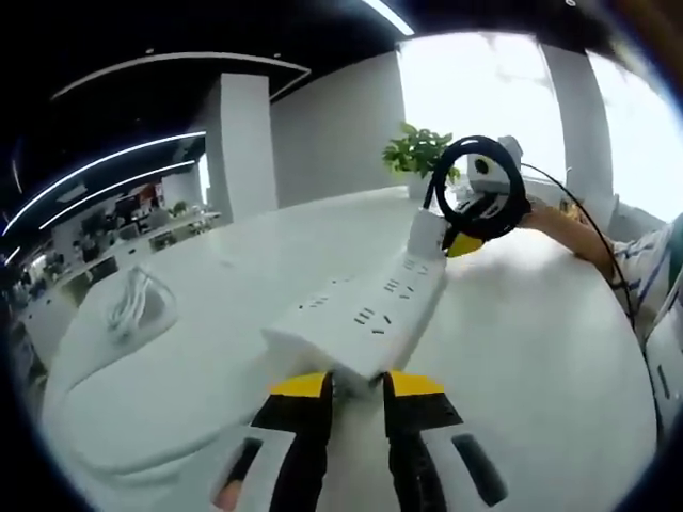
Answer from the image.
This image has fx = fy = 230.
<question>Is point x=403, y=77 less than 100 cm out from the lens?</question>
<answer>No.</answer>
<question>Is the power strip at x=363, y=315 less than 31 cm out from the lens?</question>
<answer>Yes.</answer>
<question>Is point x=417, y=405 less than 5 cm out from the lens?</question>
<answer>No.</answer>
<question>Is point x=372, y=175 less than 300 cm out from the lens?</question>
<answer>Yes.</answer>
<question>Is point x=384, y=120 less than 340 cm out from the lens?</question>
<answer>Yes.</answer>
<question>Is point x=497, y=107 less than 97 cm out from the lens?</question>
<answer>No.</answer>
